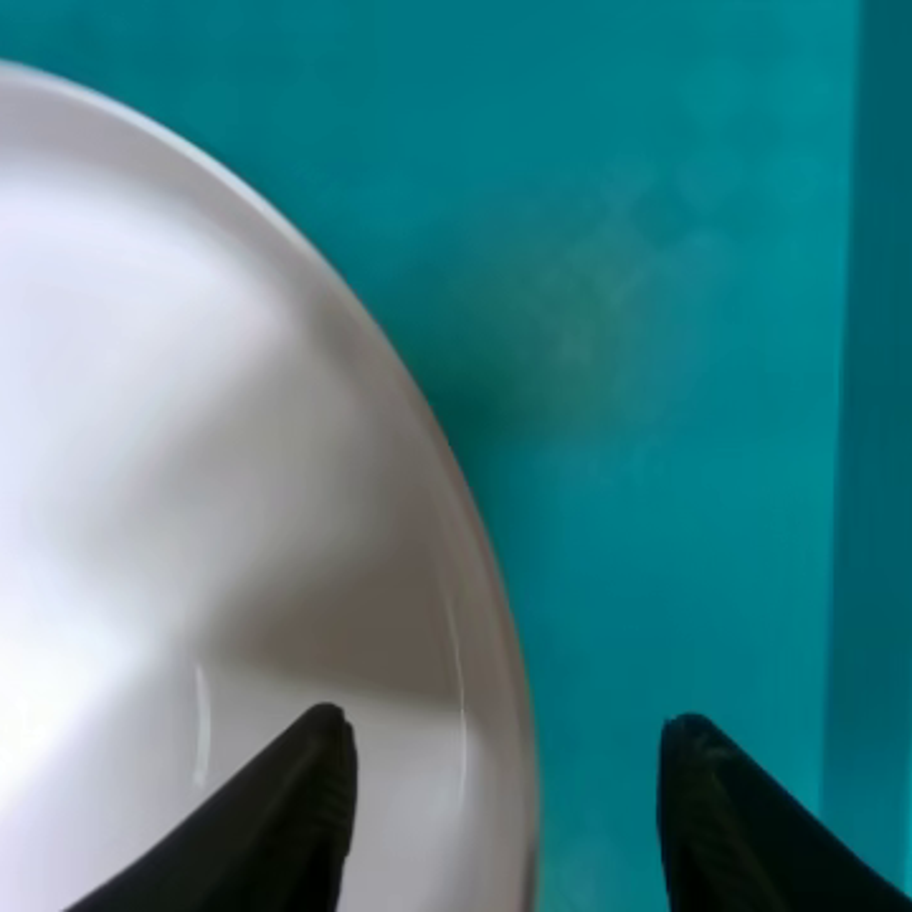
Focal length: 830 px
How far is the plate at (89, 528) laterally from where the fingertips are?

My estimate is 3.1 inches left.

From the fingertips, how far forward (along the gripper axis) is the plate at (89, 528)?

About 2.5 inches along the axis.

